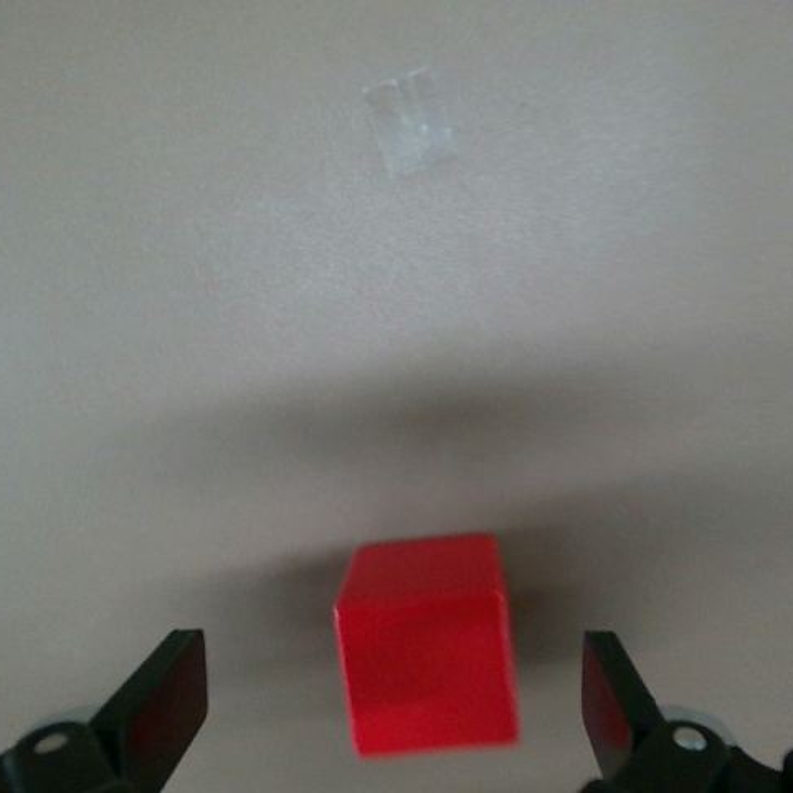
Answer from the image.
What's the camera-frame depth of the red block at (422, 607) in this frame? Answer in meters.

0.180 m

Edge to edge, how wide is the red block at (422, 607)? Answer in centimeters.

4.8 cm

